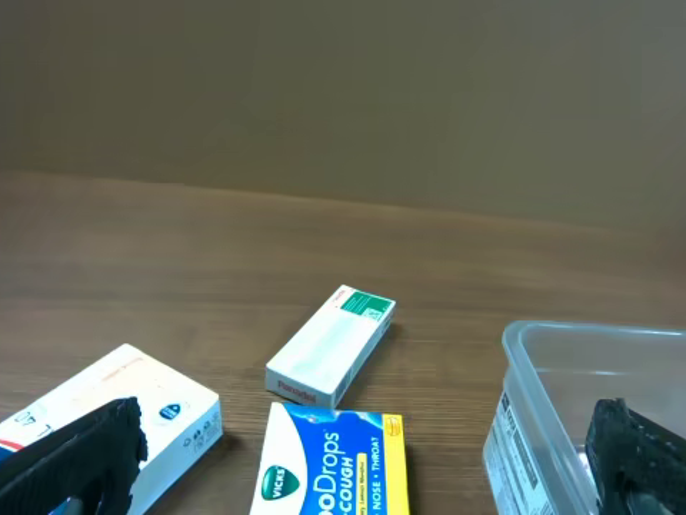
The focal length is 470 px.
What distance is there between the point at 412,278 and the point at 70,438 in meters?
0.410

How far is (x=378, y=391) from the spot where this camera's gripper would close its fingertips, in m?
0.242

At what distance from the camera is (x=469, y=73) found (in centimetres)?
53.6

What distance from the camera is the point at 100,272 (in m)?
0.425

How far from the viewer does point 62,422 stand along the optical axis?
0.784 feet

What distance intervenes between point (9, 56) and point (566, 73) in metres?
0.633

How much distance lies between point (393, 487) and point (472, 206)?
1.508ft

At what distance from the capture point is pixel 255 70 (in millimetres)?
536

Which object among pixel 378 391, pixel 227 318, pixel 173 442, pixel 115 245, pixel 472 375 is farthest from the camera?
pixel 115 245

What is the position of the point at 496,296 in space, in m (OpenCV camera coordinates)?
(0.153, 0.039, 0.455)

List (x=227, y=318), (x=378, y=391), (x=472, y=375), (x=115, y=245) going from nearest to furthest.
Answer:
(x=378, y=391) → (x=472, y=375) → (x=227, y=318) → (x=115, y=245)

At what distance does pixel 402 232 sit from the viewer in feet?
1.826

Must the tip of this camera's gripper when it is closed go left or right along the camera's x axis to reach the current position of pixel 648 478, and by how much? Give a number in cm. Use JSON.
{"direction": "right", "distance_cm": 4.6}

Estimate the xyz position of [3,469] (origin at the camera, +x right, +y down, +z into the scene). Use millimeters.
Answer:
(-47, 30, 67)

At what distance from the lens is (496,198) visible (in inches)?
24.36

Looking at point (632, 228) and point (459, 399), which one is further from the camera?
point (632, 228)

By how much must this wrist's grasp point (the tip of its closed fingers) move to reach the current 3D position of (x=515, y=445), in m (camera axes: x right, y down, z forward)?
(0.080, 0.058, 0.127)

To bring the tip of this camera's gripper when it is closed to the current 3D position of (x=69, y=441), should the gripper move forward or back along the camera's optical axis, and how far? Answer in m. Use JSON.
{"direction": "back", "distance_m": 0.019}

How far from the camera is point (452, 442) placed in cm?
29.5

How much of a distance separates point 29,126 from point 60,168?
5.6 centimetres

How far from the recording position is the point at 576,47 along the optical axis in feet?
1.705

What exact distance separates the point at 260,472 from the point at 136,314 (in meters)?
0.203

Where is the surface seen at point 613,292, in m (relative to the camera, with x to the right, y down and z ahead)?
(0.296, 0.038, 0.489)

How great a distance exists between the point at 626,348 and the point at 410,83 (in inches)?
15.58

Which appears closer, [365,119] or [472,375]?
[472,375]

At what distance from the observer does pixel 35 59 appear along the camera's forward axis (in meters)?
0.530

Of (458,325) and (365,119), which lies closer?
(458,325)
